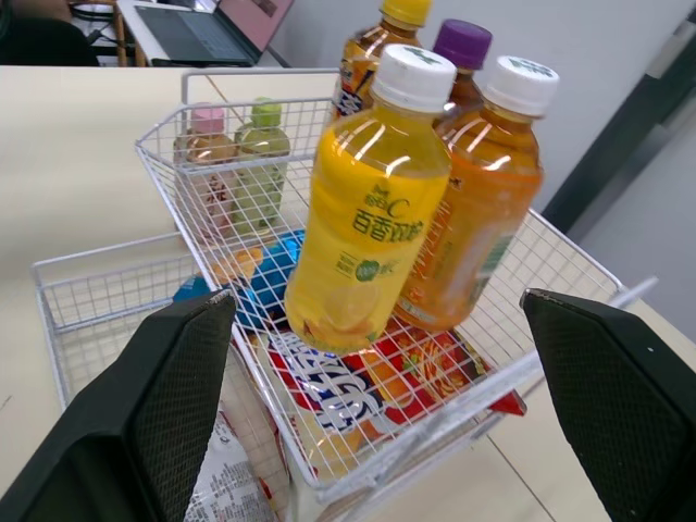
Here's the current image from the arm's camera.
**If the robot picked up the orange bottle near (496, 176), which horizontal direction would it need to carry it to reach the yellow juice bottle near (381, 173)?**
Left.

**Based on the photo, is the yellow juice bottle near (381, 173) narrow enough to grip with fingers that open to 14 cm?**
Yes.

